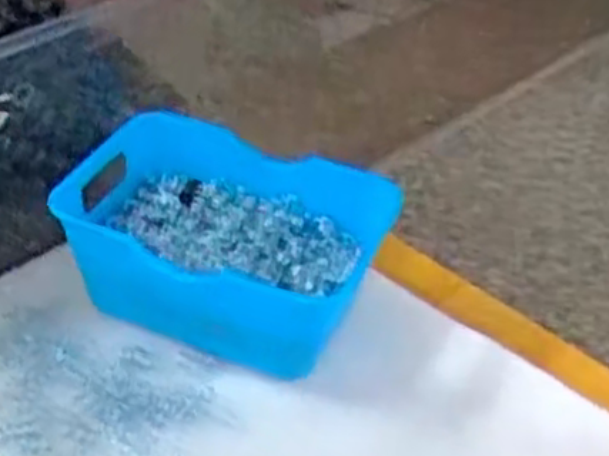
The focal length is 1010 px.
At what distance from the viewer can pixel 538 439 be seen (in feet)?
1.545

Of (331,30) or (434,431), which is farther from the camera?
(331,30)

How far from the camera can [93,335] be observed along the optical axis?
1.583 ft

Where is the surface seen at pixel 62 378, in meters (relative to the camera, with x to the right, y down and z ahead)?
(-0.111, 0.069, 0.458)

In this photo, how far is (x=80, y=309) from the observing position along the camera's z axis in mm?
492

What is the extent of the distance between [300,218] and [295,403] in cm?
9.8

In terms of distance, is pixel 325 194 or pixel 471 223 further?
pixel 471 223

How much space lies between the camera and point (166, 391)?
1.521ft

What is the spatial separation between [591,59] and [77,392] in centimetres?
144.3

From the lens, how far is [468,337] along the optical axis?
51.1 cm

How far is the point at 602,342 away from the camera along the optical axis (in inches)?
49.17

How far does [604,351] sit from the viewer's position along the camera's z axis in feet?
4.112

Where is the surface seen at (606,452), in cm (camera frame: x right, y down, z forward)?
(13.6, 10.1, 46.6)

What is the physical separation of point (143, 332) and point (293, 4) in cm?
119.5

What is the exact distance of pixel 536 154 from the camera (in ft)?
4.848

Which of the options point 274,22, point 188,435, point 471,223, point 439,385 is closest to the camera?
point 188,435

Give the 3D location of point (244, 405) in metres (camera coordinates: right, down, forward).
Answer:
(-0.028, 0.082, 0.464)

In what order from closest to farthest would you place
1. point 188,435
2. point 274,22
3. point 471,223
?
1. point 188,435
2. point 471,223
3. point 274,22

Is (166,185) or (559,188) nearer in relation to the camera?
(166,185)

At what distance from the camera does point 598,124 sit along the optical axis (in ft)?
5.211

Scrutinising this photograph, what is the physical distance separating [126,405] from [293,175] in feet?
0.481

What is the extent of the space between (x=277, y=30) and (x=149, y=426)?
126.9 centimetres

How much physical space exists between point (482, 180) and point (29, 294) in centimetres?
99.1
